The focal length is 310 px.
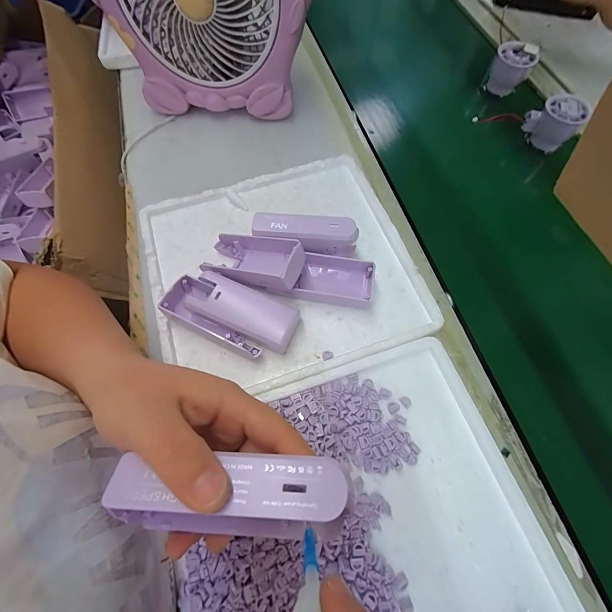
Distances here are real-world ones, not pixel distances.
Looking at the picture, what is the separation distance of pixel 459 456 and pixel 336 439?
0.108 m

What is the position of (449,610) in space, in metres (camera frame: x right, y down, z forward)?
(0.107, 0.226, 0.233)

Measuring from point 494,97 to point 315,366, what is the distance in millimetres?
547

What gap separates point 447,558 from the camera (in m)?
0.245

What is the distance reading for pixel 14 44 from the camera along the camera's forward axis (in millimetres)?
587

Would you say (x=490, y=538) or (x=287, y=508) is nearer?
(x=287, y=508)

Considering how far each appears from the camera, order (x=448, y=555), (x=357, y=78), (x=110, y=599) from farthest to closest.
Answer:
(x=357, y=78) → (x=448, y=555) → (x=110, y=599)

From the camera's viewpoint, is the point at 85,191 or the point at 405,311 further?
the point at 85,191

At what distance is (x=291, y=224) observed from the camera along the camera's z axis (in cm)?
32.1

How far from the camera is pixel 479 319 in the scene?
780 millimetres

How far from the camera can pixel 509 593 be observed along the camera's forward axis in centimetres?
23.5

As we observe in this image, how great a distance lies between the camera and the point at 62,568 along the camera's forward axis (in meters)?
0.156

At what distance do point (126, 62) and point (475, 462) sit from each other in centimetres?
71.3

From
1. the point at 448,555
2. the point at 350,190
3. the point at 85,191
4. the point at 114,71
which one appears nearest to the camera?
the point at 448,555

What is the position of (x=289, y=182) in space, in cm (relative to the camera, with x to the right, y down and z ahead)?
(-2.1, -15.6, 39.7)

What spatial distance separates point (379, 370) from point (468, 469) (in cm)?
10.9

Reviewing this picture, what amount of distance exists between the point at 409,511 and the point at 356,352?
136 millimetres

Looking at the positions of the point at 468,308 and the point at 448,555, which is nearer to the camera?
the point at 448,555

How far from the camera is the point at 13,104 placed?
1.777 ft

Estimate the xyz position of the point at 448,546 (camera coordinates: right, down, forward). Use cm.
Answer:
(11.3, 19.0, 24.8)

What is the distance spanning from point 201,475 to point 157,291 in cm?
24.9

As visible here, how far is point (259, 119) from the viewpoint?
45.7 cm

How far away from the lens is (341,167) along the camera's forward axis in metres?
0.406
